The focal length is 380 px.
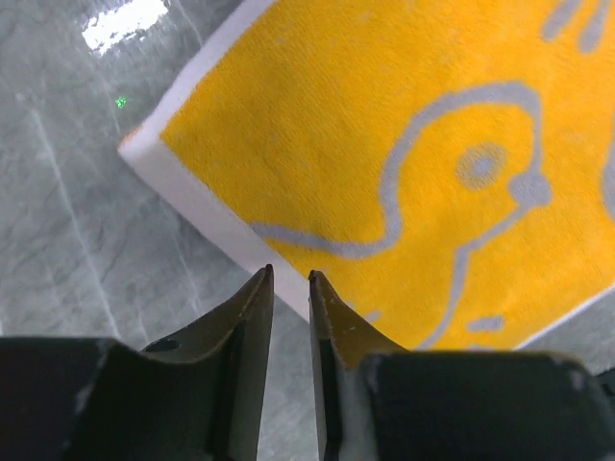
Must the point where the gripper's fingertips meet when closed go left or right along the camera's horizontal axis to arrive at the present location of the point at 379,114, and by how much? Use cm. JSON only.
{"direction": "right", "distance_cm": 3.4}

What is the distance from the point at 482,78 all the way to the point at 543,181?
6.5cm

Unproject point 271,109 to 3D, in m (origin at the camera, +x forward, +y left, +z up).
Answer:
(0.136, 0.013, 0.045)

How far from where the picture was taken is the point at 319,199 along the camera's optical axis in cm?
15.8

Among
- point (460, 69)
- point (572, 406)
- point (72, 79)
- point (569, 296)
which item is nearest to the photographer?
point (572, 406)

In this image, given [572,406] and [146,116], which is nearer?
[572,406]

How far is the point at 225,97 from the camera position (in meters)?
0.131

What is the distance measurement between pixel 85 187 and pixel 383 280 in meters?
0.135

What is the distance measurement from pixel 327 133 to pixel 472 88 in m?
0.061

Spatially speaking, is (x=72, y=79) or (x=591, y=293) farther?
(x=591, y=293)

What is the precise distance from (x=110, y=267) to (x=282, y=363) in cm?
10.1

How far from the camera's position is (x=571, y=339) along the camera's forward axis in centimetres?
24.8

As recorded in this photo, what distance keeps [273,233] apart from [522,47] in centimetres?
12.3

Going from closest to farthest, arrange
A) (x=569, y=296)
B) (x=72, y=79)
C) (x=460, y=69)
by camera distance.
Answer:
(x=72, y=79) < (x=460, y=69) < (x=569, y=296)

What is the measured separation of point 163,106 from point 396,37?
86mm

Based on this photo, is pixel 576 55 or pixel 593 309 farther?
pixel 593 309

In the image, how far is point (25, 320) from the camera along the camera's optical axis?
0.159 m

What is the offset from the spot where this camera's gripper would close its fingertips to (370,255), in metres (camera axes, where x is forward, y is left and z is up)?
(0.028, -0.036, 0.007)

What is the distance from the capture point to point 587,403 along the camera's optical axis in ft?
0.102

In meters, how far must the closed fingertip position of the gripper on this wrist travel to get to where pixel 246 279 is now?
0.032

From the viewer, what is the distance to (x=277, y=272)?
174 mm

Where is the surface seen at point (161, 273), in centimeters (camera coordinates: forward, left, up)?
(16.2, 6.2, -1.7)

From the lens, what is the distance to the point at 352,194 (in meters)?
0.160

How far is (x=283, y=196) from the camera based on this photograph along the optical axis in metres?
0.155

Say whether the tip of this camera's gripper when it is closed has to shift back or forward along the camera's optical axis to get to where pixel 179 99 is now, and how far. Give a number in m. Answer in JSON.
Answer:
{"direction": "back", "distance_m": 0.019}

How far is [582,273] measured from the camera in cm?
21.4

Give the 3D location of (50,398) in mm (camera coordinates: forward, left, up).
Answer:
(31, 21, -14)
